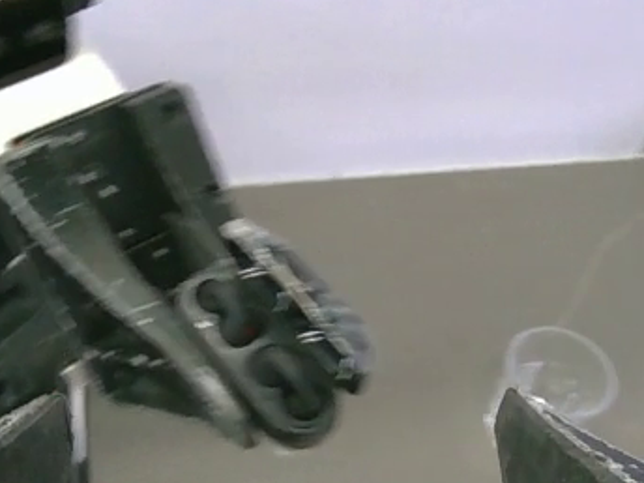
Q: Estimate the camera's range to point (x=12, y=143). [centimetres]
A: about 25.3 cm
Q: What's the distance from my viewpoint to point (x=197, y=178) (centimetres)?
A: about 26.3 cm
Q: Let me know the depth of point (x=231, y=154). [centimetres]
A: about 84.0 cm
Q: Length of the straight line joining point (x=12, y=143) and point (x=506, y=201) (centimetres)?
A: about 65.8 cm
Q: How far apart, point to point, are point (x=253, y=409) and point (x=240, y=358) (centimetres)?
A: about 1.6 cm
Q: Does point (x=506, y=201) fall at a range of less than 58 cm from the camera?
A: no
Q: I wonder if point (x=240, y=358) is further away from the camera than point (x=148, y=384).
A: no
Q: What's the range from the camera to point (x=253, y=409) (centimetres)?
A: about 21.6 cm
